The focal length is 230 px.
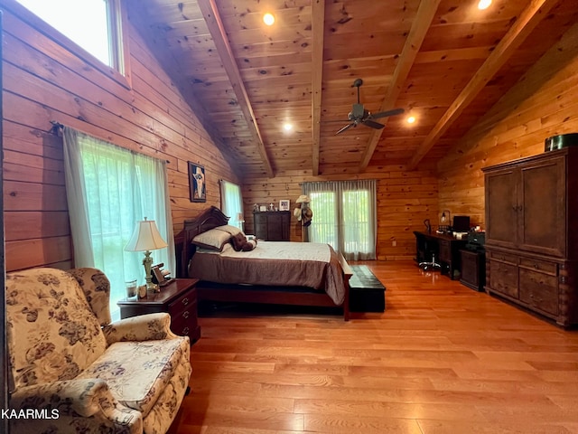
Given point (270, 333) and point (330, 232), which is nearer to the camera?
point (270, 333)

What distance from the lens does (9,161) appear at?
1416 mm

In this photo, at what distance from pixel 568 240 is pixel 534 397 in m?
1.73

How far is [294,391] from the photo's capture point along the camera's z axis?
172 centimetres

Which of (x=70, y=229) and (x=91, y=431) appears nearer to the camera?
(x=91, y=431)

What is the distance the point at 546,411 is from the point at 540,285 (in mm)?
1730

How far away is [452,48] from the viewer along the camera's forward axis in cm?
300

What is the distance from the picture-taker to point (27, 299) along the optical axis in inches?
48.1

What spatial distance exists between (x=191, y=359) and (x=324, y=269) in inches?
64.3

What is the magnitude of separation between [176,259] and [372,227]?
4.62 meters

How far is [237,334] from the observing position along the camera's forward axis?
2545 millimetres

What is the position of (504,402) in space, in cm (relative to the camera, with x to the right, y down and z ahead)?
(146, 126, 158)

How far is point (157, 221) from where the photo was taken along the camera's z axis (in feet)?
8.69

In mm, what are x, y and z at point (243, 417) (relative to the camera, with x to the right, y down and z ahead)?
(-300, 1317, 1533)

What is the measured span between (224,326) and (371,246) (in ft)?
14.3

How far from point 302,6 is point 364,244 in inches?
194

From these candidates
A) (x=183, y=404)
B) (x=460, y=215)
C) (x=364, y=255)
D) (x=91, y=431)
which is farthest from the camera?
(x=364, y=255)

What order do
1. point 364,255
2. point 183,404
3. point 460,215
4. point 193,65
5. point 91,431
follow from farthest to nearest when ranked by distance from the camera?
point 364,255 > point 460,215 > point 193,65 > point 183,404 > point 91,431

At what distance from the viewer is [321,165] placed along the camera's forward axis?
5.87m

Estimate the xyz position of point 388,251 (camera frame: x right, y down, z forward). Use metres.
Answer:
(2.57, 0.90, 6.00)

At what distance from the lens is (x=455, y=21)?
8.80 ft

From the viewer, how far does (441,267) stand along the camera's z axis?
4559 millimetres

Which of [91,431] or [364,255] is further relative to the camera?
[364,255]
